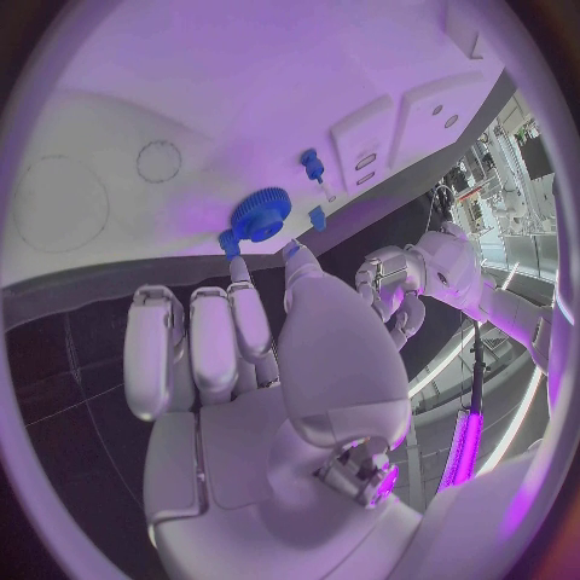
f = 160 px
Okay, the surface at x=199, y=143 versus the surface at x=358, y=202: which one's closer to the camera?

The surface at x=199, y=143

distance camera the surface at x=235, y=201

13cm

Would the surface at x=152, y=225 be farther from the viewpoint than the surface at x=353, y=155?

No

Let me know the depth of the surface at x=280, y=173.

12cm

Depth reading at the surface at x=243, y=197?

13cm

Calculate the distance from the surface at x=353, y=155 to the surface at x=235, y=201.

11cm

